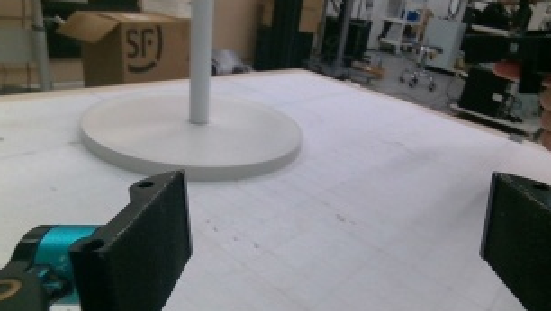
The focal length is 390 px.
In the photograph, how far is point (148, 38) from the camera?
190.0cm

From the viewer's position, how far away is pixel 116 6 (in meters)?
2.708

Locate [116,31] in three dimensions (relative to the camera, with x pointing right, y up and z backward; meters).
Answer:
(-0.690, 0.539, -1.767)

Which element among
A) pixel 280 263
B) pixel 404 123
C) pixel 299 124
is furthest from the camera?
pixel 404 123

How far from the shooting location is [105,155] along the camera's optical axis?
0.320m

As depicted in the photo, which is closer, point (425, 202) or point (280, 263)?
point (280, 263)

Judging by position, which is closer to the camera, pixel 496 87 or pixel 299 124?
pixel 299 124

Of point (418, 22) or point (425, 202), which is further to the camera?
point (418, 22)

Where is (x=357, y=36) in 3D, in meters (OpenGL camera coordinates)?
(0.803, 1.156, -3.823)

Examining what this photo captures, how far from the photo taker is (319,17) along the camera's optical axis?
3579mm

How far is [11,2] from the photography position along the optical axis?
227.9cm

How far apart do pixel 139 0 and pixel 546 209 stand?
3.110m

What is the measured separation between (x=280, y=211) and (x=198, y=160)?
8.0 centimetres

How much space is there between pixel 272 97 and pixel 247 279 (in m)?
0.365

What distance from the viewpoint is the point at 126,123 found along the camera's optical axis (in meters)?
0.372

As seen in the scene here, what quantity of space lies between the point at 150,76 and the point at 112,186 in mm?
1800

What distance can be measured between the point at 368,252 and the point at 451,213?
0.353 ft

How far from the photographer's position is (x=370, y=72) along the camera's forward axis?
3702mm

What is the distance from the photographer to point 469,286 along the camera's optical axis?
0.231m

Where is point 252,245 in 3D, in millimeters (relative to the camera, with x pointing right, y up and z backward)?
(-14, -57, -244)

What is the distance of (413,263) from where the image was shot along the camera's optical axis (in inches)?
9.66

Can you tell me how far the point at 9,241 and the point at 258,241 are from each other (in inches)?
5.46

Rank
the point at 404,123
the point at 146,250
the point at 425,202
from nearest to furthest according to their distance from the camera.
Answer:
the point at 146,250 → the point at 425,202 → the point at 404,123
